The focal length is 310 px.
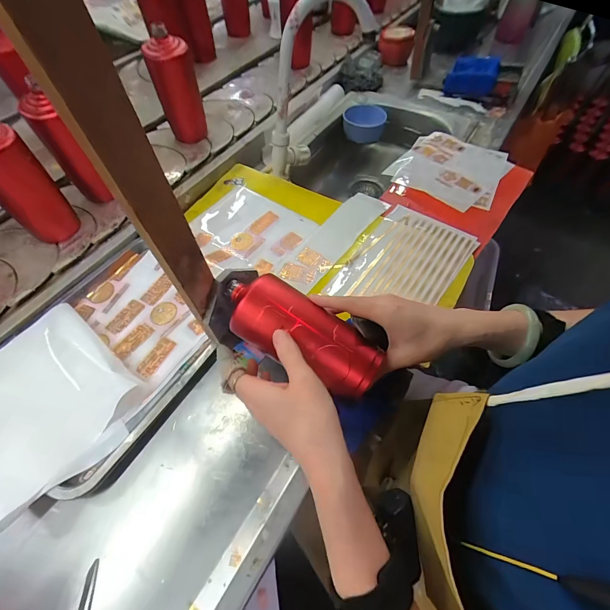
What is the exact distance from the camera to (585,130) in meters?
1.676

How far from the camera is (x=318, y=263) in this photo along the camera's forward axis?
1.786 feet

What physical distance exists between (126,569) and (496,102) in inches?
48.69

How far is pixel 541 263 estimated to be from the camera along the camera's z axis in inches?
56.48

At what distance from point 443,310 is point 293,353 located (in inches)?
7.10

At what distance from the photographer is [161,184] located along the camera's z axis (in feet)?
0.830

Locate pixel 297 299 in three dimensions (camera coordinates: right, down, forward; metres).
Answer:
(-0.008, -0.007, 0.365)

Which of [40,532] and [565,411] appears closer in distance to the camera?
[565,411]

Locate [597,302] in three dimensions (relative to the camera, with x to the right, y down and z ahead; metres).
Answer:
(1.190, -0.009, 1.272)

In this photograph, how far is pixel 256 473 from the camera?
0.377m

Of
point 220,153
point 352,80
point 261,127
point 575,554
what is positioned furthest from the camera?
point 352,80

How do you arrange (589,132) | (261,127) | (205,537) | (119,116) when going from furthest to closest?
(589,132) → (261,127) → (205,537) → (119,116)

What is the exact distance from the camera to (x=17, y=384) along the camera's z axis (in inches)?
16.35

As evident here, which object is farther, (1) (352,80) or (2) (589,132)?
(2) (589,132)

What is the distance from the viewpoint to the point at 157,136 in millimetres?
746

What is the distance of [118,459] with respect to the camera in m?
0.369

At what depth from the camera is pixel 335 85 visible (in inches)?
34.37

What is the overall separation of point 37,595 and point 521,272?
1.755m

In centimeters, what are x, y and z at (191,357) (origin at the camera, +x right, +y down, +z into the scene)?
(-16.7, 7.7, 45.9)

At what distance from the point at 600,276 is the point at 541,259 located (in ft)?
0.724

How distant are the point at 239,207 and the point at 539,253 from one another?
4.797 ft

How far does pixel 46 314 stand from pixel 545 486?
0.615 m

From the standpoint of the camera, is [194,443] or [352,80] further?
[352,80]
